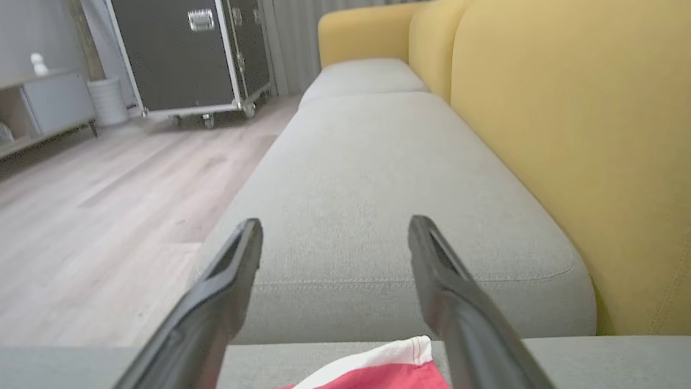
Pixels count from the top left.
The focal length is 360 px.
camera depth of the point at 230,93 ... 2.382 m.
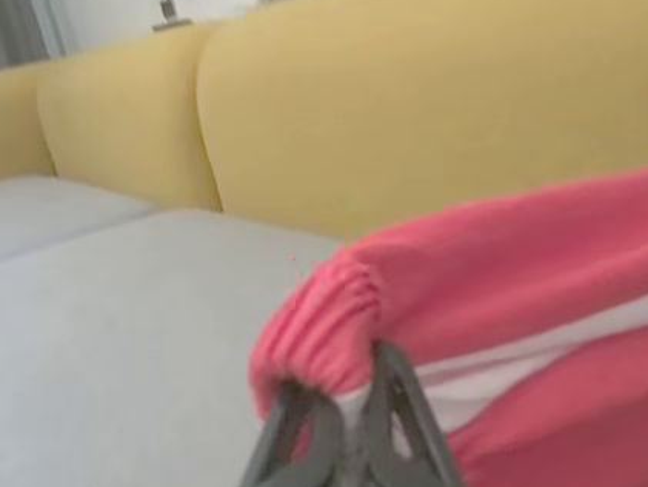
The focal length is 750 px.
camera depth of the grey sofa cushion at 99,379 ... 0.707 m.
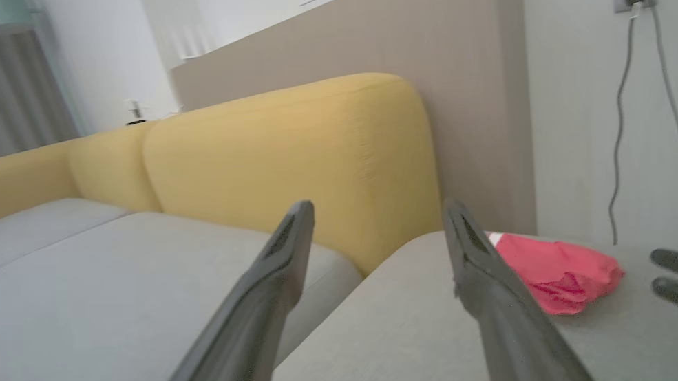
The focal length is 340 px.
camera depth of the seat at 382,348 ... 0.381 m.
